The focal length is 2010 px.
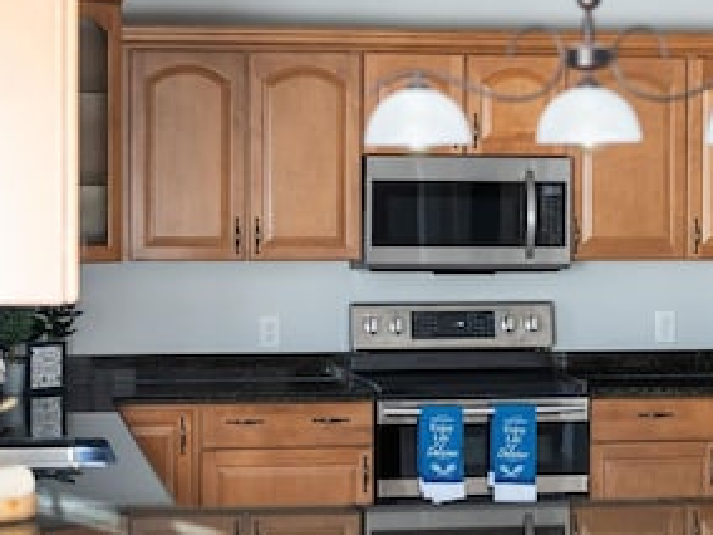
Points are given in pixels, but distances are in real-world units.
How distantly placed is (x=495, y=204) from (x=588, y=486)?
1.00m

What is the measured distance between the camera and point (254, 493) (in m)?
6.53

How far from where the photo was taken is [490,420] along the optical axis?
21.6 ft

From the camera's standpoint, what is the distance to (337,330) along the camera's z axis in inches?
280

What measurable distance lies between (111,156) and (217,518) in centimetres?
300

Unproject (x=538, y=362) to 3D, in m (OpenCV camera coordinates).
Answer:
(0.65, 0.34, 7.12)

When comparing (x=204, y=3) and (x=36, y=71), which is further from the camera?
(x=204, y=3)

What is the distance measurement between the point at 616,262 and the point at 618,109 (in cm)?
383

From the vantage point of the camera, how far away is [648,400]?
666 cm

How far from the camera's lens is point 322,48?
6718mm

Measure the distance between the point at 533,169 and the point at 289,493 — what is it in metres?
1.37

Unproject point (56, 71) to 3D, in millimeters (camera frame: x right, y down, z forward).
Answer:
(-537, -351, 3671)

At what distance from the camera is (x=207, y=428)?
256 inches

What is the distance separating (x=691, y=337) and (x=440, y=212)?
1122 millimetres

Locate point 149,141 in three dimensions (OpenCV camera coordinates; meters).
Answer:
(-0.67, -0.41, 6.65)

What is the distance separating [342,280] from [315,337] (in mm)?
225

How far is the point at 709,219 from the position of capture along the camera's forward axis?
689 cm

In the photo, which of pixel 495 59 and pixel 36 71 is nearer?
pixel 36 71

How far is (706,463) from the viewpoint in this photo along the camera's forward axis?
21.9ft

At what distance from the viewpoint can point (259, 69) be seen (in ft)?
22.0
